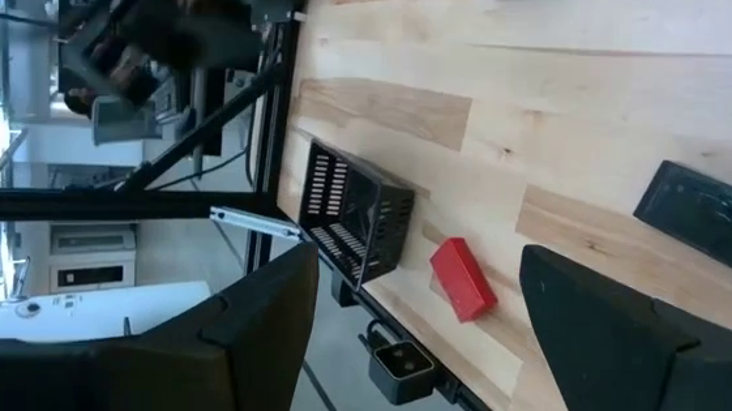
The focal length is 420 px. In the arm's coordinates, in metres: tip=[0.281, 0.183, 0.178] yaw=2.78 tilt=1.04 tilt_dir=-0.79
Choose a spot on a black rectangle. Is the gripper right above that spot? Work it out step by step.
Black rectangle: pixel (719, 218)
Going straight down, the gripper lands at: (709, 230)
Gap right in the image ≈ 0.004 m
Gap up in the image ≈ 0.006 m
Image right, in the arm's axes = (cos(yaw), sin(yaw)) = (cos(2.78), sin(2.78)) = (-0.935, 0.354)
Image up, in the arm's axes = (-sin(yaw), cos(yaw)) = (-0.354, -0.935)
Move = gap right × image right + gap up × image up = 0.004 × (-0.935, 0.354) + 0.006 × (-0.354, -0.935) = (-0.006, -0.004) m
Target = tip + move = (0.281, 0.183) + (-0.006, -0.004) = (0.275, 0.179) m
Distance to move = √((-0.006)² + (-0.004)²) = 0.007 m
Lined up (within 0.02 m)? 0.007 < 0.02, so yes
